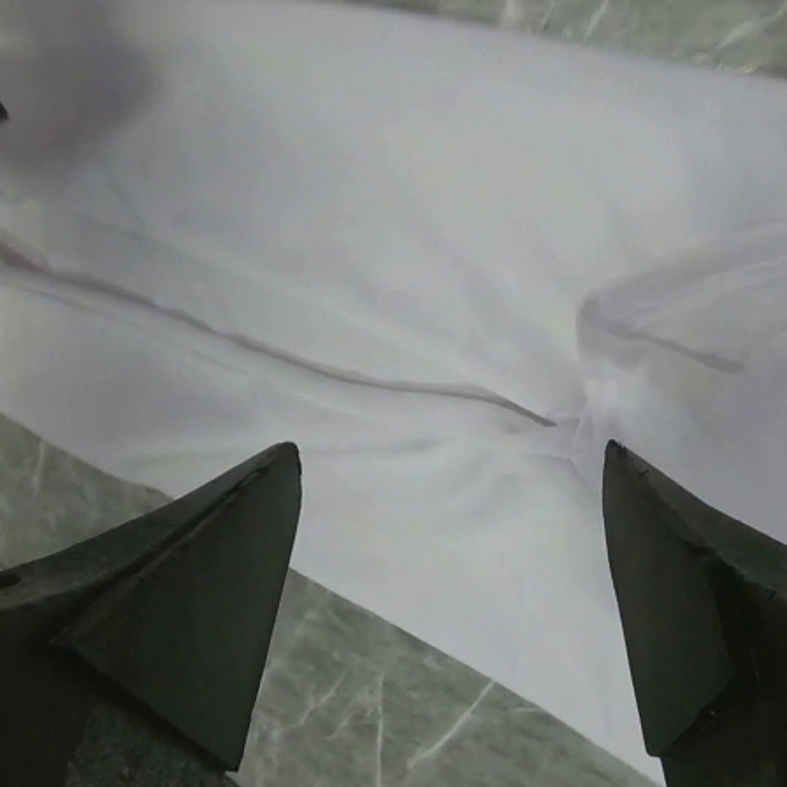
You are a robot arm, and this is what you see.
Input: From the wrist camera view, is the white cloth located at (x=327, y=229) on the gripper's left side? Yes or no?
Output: Yes.
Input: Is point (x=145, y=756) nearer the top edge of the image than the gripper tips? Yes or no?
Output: No.
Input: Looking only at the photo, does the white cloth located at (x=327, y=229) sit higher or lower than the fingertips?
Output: The white cloth located at (x=327, y=229) is higher in the photo.
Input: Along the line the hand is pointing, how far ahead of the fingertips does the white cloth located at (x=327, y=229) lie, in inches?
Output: Around 4.7 in to go.
